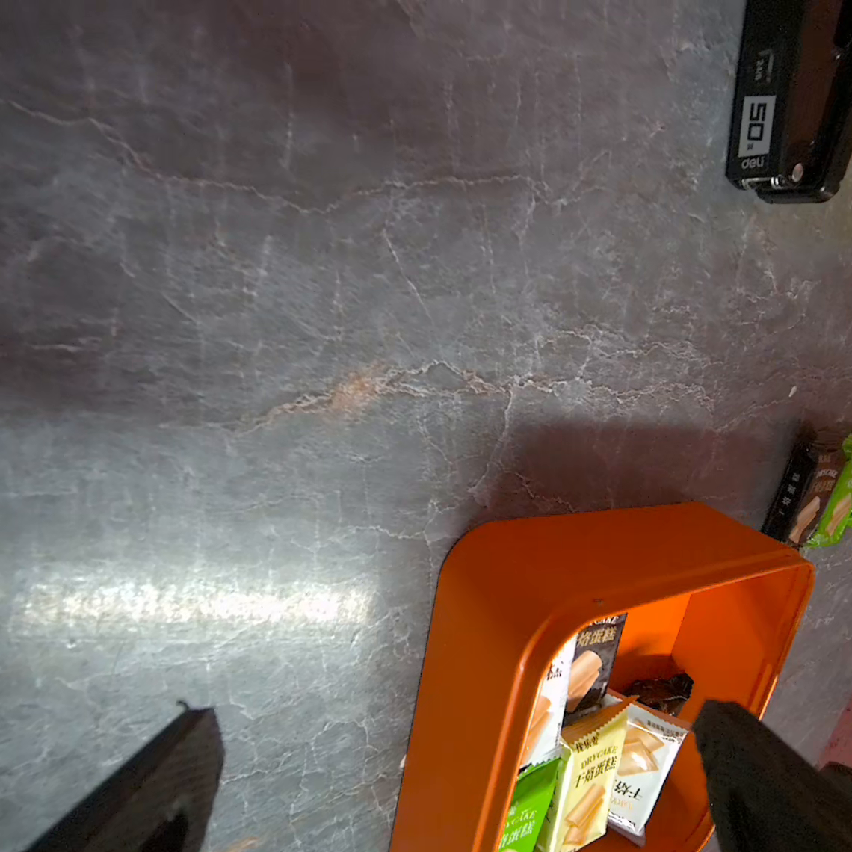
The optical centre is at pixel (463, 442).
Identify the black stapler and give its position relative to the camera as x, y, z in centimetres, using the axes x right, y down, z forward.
[12.5, -13.4, 17.9]

